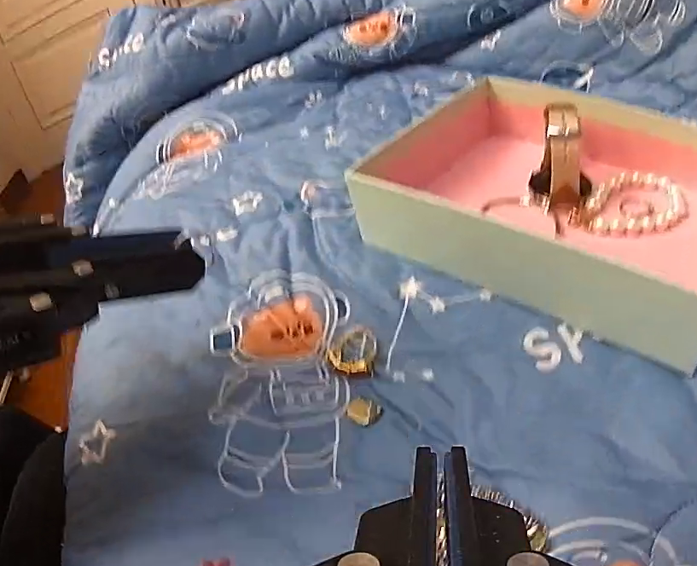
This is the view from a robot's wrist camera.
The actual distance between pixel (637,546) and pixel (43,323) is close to 215mm.
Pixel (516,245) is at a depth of 224mm.
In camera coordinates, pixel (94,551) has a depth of 199mm.
